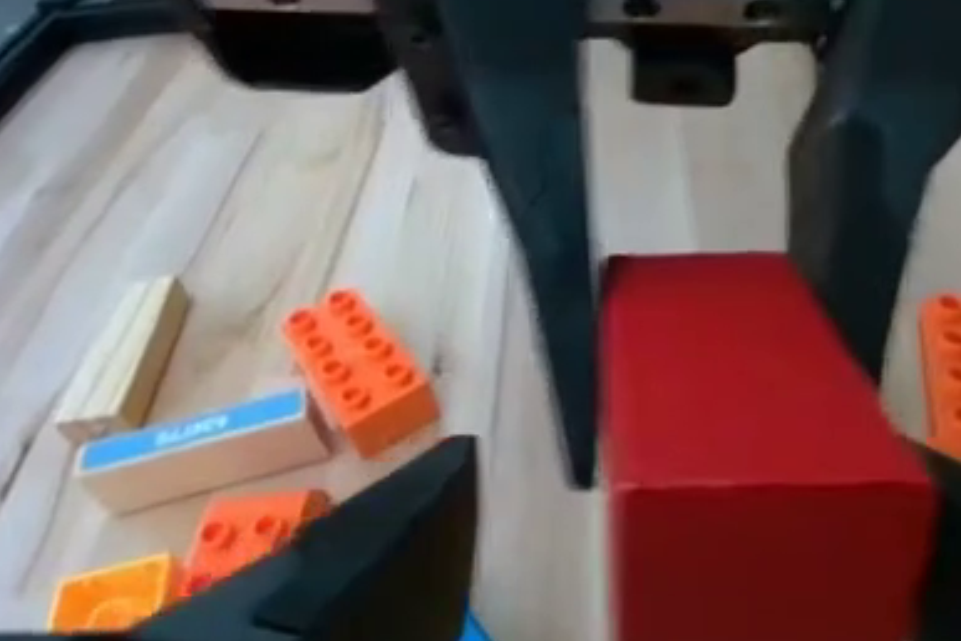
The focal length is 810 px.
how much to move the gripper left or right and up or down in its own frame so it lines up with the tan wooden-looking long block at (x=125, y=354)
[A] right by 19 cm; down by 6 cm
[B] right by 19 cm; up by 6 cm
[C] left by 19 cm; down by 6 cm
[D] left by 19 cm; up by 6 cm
[C] left by 19 cm; down by 6 cm
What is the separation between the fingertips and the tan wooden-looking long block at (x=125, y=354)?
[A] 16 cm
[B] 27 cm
[B] 27 cm
